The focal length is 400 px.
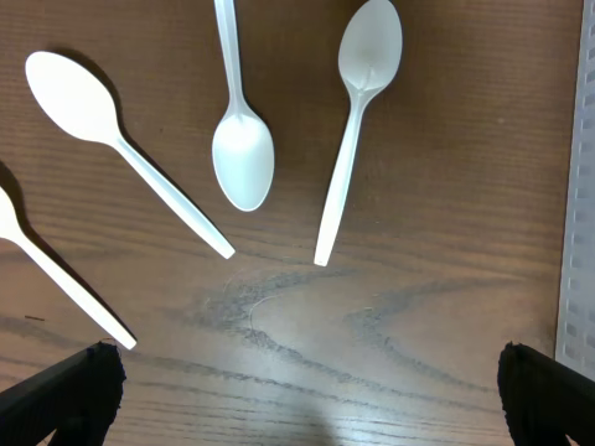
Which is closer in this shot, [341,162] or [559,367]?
[559,367]

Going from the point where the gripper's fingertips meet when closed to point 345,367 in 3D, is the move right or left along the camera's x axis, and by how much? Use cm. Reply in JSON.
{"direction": "right", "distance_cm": 3.0}

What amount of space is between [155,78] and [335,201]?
13.7cm

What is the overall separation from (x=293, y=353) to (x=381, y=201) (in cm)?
11.3

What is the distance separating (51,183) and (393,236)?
0.729ft

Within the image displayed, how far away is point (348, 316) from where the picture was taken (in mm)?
257

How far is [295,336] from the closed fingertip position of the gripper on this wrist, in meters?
0.169

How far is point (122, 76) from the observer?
10.04 inches

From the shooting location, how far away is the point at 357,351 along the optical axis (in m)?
0.258

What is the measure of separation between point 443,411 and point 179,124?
0.822 feet

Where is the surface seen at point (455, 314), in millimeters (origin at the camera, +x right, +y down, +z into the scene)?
(101, 58, 253)

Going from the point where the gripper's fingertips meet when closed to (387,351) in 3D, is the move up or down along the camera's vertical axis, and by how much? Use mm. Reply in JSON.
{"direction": "down", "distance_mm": 49}

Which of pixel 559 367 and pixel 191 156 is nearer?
pixel 559 367

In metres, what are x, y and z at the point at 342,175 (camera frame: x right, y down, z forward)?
(0.028, -0.030, 0.251)

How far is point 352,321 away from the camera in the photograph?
0.257 m

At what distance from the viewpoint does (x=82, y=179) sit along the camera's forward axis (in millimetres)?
260

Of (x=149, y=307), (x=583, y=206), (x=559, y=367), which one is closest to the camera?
(x=559, y=367)

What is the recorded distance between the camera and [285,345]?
26.0 cm

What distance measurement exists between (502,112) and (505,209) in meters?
0.061

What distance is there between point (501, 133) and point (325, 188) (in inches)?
4.49

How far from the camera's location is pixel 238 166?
0.248 metres

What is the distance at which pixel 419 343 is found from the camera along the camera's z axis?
0.839ft

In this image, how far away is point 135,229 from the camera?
0.261m

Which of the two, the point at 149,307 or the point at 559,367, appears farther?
the point at 149,307

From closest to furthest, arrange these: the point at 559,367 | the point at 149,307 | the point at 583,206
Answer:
the point at 559,367 → the point at 583,206 → the point at 149,307

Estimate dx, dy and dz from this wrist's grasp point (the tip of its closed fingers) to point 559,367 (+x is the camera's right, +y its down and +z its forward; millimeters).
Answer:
(50, -6, -19)

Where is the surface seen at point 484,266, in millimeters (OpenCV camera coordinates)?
(118, 28, 251)
